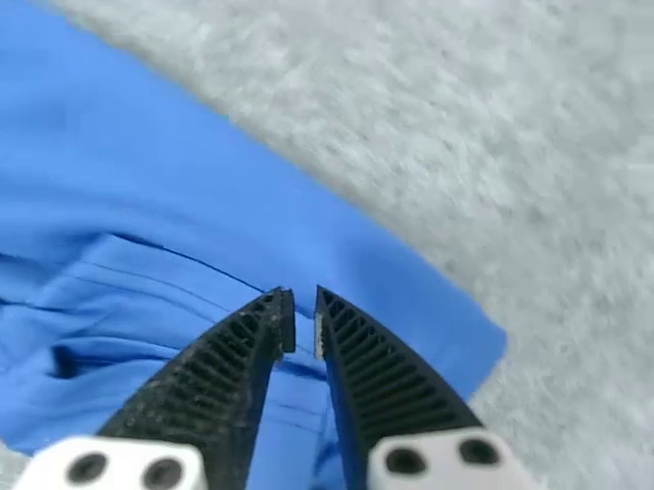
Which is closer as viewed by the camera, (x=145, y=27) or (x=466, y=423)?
(x=466, y=423)

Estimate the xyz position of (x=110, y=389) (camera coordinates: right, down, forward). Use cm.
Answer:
(-7.8, 5.6, 17.4)

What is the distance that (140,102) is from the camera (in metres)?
0.164

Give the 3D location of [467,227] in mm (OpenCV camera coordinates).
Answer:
(58, -5, 186)

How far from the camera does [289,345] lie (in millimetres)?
129

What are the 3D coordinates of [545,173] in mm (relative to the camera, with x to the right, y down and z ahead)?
(89, -26, 186)

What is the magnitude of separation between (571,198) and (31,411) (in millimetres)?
225

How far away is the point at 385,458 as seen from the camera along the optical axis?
76 mm

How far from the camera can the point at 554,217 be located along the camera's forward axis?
0.191 m

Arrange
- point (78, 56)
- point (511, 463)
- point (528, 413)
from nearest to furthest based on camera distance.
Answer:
point (511, 463) → point (78, 56) → point (528, 413)

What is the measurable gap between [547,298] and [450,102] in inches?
3.62

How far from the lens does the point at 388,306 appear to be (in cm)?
18.6

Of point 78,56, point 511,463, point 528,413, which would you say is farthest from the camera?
point 528,413

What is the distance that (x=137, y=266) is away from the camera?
171mm

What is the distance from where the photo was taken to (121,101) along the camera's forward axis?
0.163m

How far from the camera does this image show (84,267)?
16.8cm

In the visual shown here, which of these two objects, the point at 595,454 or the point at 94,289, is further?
the point at 595,454

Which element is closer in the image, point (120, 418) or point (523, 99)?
point (120, 418)

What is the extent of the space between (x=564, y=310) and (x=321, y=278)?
4.16 inches

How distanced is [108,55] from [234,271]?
0.088 m

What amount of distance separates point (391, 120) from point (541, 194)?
68 millimetres

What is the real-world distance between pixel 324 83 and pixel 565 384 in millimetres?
163

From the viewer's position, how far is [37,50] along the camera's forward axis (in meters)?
0.161
